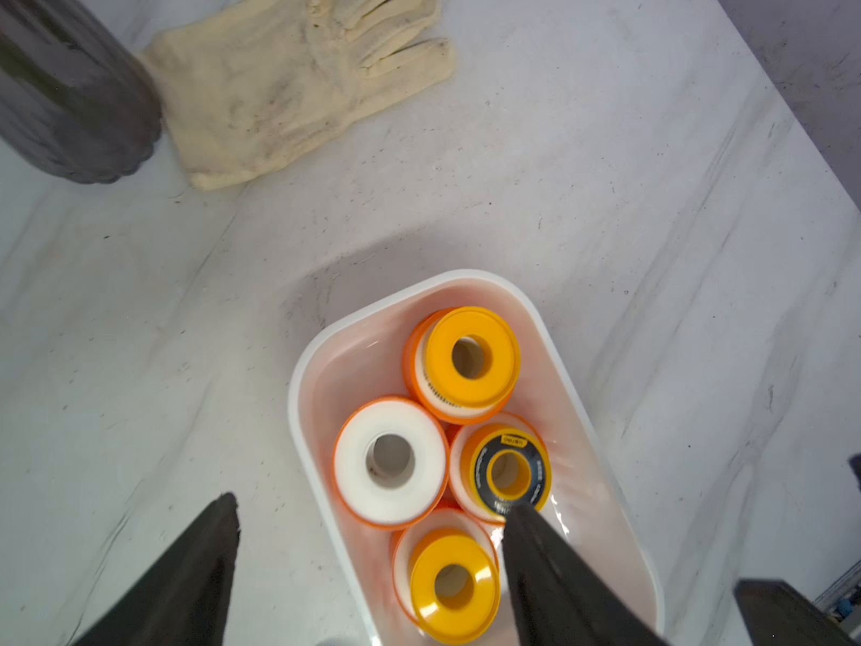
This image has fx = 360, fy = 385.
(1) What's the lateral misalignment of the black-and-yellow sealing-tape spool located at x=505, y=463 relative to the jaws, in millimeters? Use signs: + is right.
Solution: 81
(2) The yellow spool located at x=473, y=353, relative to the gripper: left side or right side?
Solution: right
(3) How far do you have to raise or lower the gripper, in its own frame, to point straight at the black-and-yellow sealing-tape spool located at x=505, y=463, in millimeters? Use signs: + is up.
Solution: -102
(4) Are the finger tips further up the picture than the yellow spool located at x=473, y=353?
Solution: no
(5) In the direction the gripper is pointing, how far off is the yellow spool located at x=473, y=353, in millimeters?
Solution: 135
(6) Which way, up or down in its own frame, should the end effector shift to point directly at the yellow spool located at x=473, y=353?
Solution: down
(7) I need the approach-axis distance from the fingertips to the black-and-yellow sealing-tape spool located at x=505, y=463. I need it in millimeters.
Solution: 112
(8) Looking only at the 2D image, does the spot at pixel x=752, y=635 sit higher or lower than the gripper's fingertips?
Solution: lower
